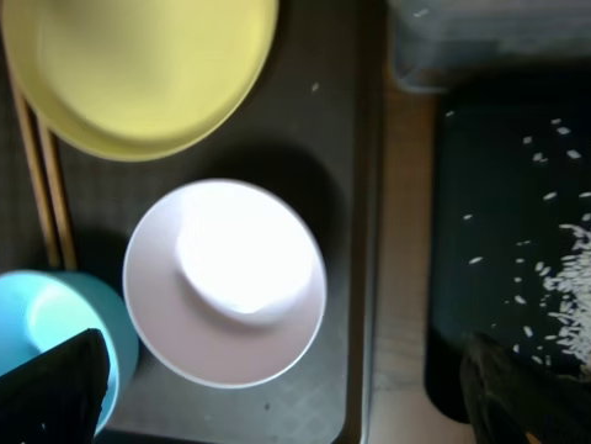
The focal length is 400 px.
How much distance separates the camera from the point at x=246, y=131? ~26.0 centimetres
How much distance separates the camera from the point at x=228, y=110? ~24.8 centimetres
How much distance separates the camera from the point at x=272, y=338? ~25.8 centimetres
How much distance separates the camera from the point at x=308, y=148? ~25.5 centimetres
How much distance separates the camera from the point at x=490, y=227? ~24.5 centimetres
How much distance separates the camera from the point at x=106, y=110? ~27.0 centimetres
